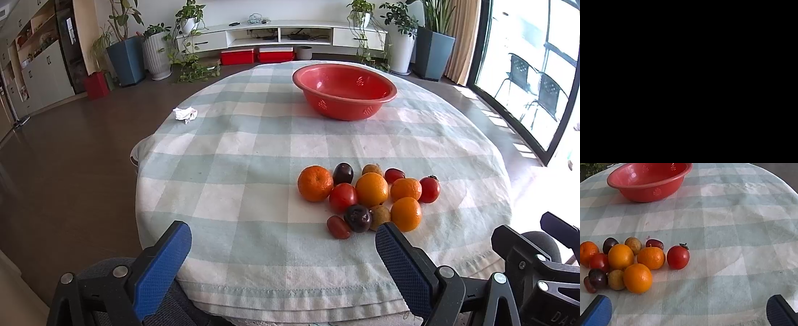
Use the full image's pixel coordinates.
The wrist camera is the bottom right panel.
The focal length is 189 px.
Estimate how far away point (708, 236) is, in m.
0.303
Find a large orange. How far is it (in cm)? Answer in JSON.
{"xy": [638, 278], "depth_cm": 21.8}
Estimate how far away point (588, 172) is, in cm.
202.2
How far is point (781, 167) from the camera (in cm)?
169.1
